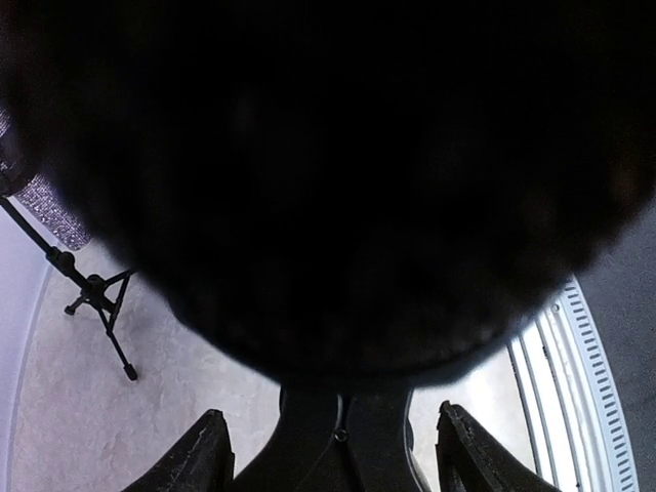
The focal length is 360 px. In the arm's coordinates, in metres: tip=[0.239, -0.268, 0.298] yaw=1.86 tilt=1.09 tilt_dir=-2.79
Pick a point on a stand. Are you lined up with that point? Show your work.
Stand: pixel (94, 286)
Where the gripper would land if it went straight down: (368, 461)
Gap right in the picture ≈ -0.333 m
Gap up in the picture ≈ 0.185 m
Picture right, in the arm's axes = (cos(yaw), sin(yaw)) = (cos(1.86), sin(1.86)) = (-0.285, 0.958)
Picture up, in the arm's axes = (-sin(yaw), cos(yaw)) = (-0.958, -0.285)
Move = gap right * picture right + gap up * picture up = -0.333 * (-0.285, 0.958) + 0.185 * (-0.958, -0.285) = (-0.082, -0.372) m
Target = tip + move = (0.239, -0.268) + (-0.082, -0.372) = (0.157, -0.640) m
Length of the move = sqrt((-0.082)^2 + (-0.372)^2) = 0.381 m
Lined up (within 0.02 m)? 0.381 >= 0.02, so no
